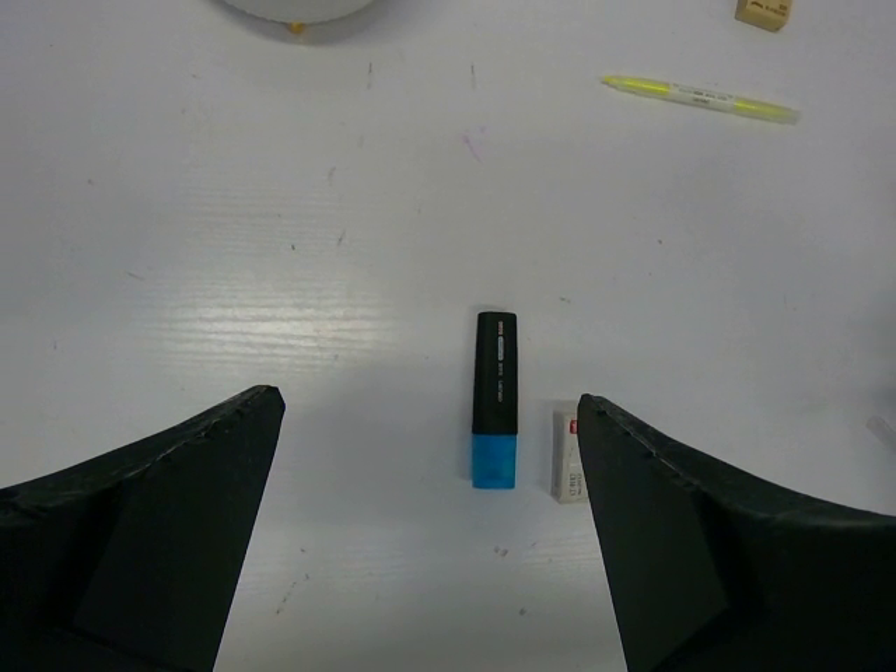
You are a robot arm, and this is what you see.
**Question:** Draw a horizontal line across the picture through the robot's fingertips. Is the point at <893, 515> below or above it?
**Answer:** Below

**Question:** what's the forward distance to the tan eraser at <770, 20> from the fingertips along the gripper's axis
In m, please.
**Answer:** 0.326

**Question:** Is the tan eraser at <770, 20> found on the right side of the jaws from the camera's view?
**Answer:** Yes

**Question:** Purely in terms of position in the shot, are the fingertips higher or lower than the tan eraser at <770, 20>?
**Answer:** Lower

